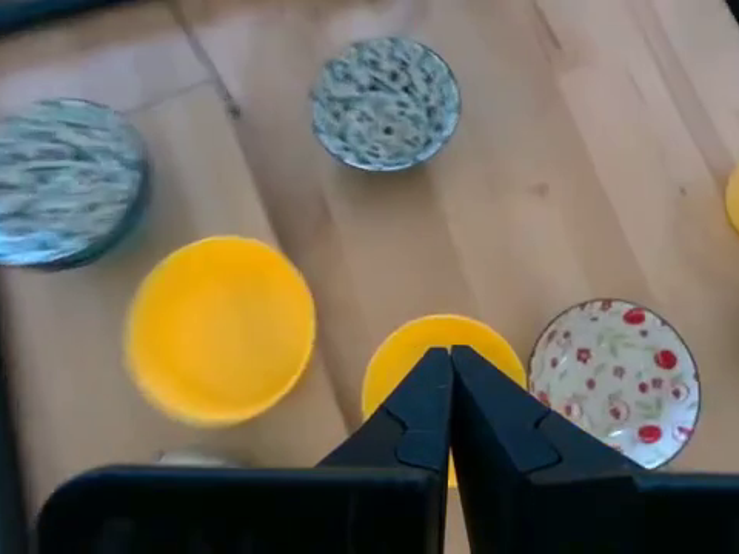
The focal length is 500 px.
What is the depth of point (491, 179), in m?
0.44
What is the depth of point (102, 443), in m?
0.39
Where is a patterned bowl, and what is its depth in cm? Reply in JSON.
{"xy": [611, 367], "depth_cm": 37.3}
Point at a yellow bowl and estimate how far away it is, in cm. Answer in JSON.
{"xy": [222, 316], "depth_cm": 35.5}
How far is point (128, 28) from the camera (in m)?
0.48
